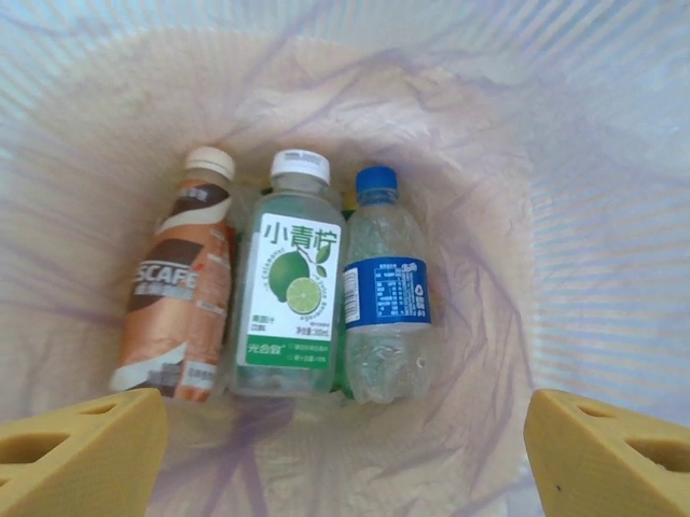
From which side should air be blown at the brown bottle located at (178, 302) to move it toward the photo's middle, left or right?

left

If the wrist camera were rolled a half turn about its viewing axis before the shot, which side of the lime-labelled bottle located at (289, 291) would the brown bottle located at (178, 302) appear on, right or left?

right

